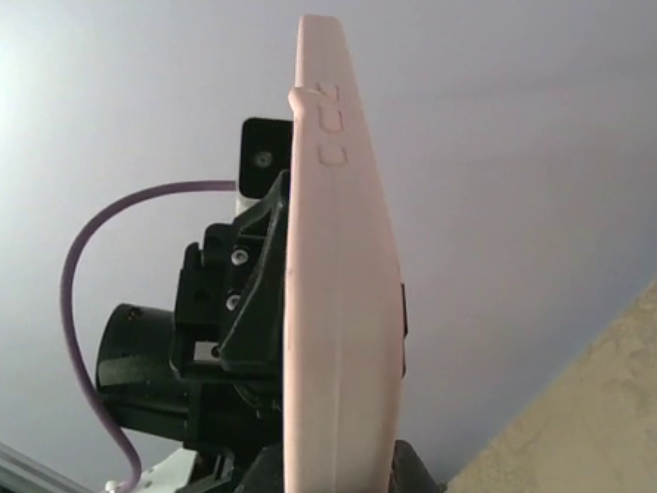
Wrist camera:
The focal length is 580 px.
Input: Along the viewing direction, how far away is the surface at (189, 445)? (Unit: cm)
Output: Approximately 32.6 cm
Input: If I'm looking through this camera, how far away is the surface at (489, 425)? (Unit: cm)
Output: Approximately 75.5 cm
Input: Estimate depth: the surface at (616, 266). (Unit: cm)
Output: Approximately 68.8 cm
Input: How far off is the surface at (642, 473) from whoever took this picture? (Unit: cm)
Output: Approximately 50.5 cm
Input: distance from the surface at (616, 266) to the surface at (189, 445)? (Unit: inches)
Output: Approximately 22.3 in
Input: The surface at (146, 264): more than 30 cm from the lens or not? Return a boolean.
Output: True
